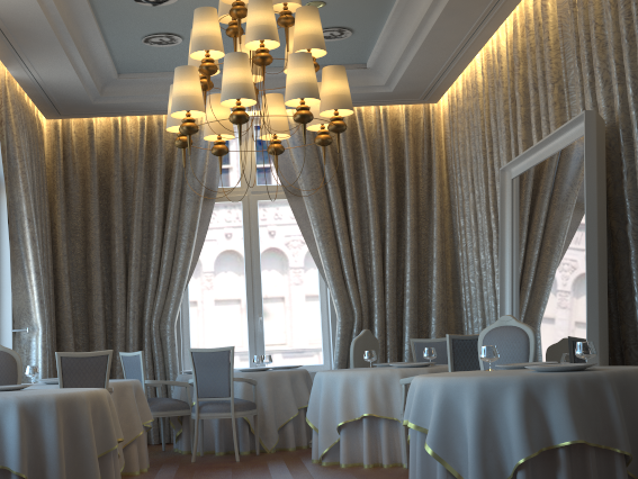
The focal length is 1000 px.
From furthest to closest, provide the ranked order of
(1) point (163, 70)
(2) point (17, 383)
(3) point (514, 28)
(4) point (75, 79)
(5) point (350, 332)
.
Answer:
(5) point (350, 332) > (1) point (163, 70) > (4) point (75, 79) > (3) point (514, 28) > (2) point (17, 383)

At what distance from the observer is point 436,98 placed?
12498mm

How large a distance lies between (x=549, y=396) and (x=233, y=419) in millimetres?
4533

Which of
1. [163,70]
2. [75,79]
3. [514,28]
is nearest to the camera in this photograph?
[514,28]

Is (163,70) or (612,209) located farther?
(163,70)

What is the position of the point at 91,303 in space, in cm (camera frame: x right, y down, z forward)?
(-277, 78, 1200)

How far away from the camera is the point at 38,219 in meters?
11.2

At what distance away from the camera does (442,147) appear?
1291 cm

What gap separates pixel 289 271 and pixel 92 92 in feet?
27.7

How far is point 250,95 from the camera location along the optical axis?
272 inches

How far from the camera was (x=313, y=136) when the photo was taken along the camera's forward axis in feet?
41.4

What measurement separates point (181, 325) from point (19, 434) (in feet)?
21.7

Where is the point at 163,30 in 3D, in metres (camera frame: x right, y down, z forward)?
(-1.58, -2.13, 10.01)

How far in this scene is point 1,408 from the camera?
19.7 feet

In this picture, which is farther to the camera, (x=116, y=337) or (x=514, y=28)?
(x=116, y=337)

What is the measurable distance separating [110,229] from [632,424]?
770 centimetres

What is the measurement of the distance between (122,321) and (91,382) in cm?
397

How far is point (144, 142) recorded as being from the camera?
12381mm

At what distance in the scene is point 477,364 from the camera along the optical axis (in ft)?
28.0

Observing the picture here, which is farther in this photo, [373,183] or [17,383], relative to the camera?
[373,183]

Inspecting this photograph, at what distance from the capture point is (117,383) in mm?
8913

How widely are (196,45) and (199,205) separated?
5.17 metres

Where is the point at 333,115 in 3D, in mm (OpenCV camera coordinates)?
(109, -947, 7600)
